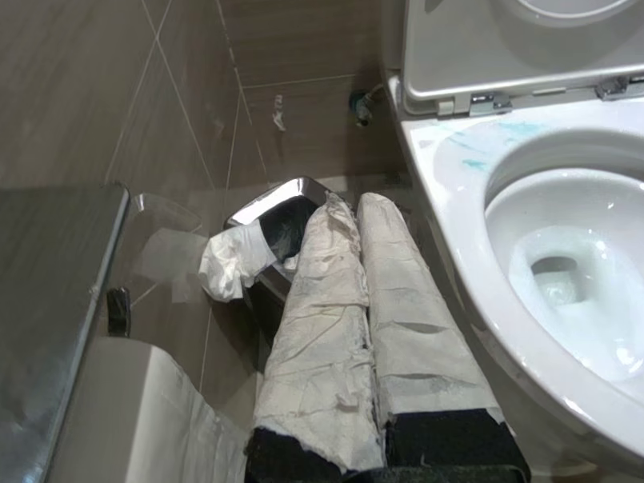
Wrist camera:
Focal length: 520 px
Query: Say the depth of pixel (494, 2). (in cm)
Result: About 58.4 centimeters from the camera.
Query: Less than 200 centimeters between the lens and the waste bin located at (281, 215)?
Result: yes
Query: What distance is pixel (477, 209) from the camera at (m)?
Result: It's 0.600 meters away.
